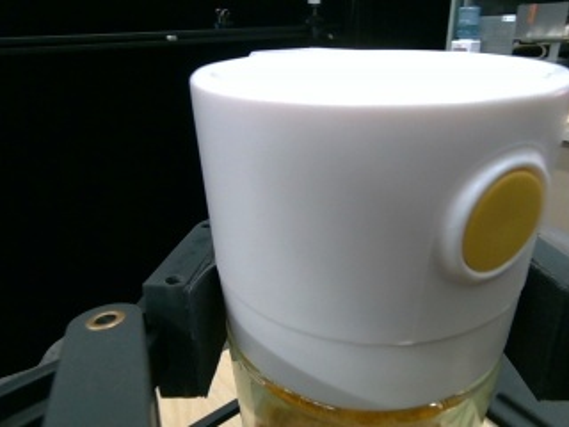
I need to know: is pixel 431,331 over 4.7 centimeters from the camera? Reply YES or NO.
YES
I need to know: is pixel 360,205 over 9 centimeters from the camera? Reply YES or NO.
NO
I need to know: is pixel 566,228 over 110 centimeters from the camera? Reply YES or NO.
YES
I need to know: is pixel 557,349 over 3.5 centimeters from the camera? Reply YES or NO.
YES
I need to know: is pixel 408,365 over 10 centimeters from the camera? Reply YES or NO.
NO
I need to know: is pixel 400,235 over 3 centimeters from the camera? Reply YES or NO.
YES
